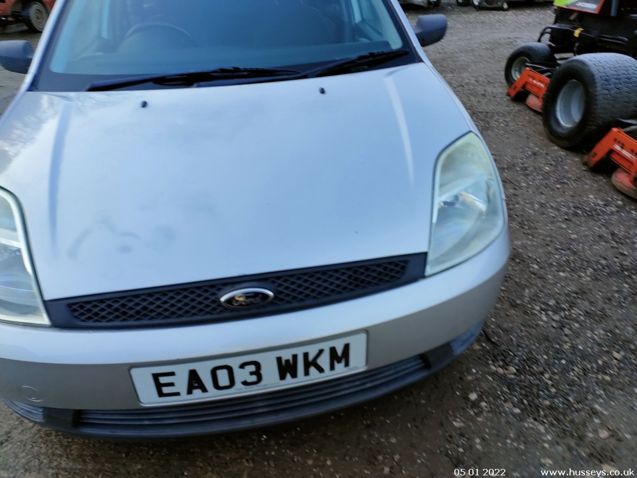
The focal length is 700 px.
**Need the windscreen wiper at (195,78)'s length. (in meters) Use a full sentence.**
At its longest, the windscreen wiper at (195,78) measures roughly 0.6 metres.

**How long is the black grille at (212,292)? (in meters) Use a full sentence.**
Tip to tip, the black grille at (212,292) measures about 0.8 metres.

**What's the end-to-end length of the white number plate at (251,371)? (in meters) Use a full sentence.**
A ruler laid along the white number plate at (251,371) would read about 0.5 metres.

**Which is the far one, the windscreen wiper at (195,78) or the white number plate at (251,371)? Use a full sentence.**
Between the windscreen wiper at (195,78) and the white number plate at (251,371), the greater distance from the camera belongs to the windscreen wiper.

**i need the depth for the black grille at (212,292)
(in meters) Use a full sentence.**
From the lens, the black grille at (212,292) is about 1.6 metres away.

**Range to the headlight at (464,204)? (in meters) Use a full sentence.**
The headlight at (464,204) lies at roughly 1.8 metres from the camera.

